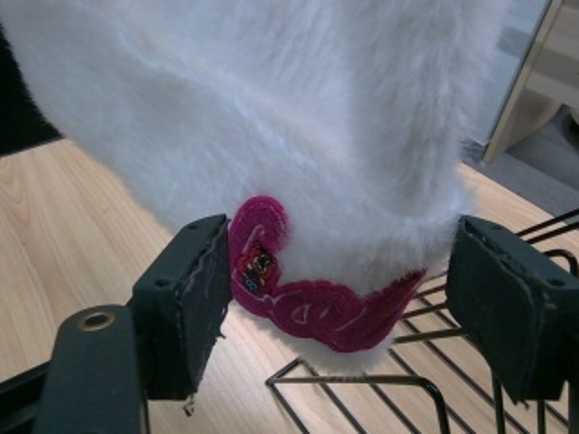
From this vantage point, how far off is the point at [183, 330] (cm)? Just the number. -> 7.1
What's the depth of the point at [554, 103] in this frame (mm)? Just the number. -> 1603
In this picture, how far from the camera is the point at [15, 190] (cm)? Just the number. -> 44.8
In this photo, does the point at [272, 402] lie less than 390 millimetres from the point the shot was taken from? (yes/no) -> Yes
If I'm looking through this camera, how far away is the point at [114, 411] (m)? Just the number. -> 0.049
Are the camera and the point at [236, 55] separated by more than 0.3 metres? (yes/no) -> No
